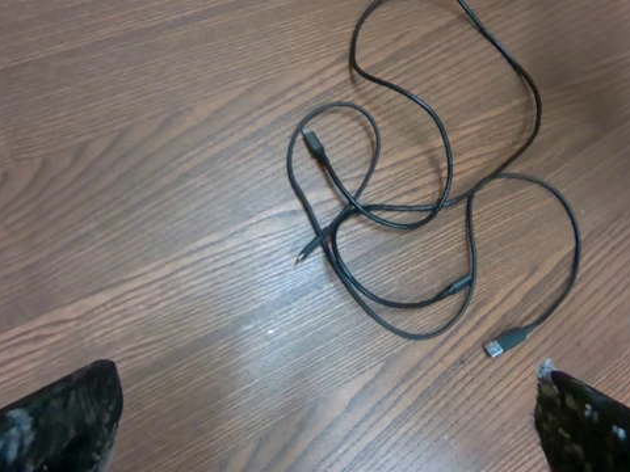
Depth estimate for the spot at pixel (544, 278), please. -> The z-distance from the camera to the spot at pixel (544, 278) is 16.2 inches.
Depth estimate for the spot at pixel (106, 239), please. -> The z-distance from the camera to the spot at pixel (106, 239) is 14.0 inches.
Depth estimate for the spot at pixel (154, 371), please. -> The z-distance from the camera to the spot at pixel (154, 371) is 13.2 inches.
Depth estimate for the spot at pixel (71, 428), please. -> The z-distance from the camera to the spot at pixel (71, 428) is 3.1 inches.
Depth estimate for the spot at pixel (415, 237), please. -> The z-distance from the camera to the spot at pixel (415, 237) is 15.8 inches.
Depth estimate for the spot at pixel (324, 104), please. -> The z-distance from the camera to the spot at pixel (324, 104) is 16.5 inches.
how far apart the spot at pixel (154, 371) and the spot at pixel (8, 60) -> The real-world distance between the spot at pixel (154, 371) and the spot at pixel (8, 60) is approximately 11.6 inches.
